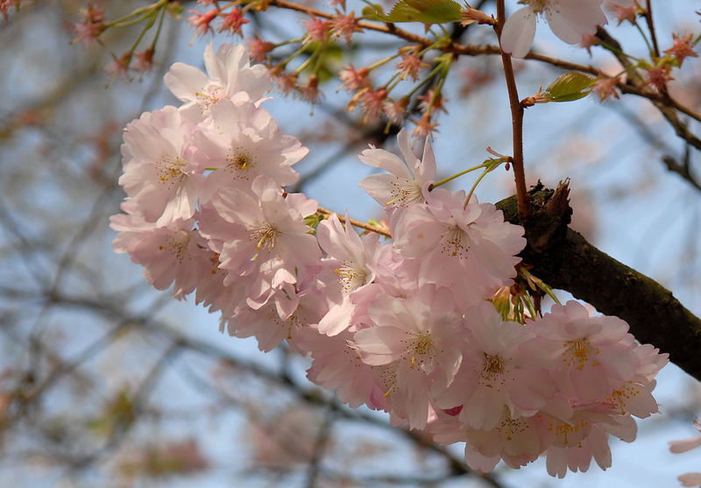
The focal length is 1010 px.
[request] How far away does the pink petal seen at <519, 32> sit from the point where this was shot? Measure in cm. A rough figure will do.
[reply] The pink petal seen at <519, 32> sits about 29 centimeters away.
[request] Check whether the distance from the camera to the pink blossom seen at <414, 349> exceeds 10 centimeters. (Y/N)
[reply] Y.
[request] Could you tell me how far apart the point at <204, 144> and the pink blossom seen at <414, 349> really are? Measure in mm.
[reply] Roughly 94 millimeters.
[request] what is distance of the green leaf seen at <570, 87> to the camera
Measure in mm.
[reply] Roughly 300 millimeters.
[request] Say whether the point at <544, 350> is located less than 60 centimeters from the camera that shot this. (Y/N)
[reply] Y.
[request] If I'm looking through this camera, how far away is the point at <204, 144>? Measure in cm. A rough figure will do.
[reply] 32 centimeters or so.
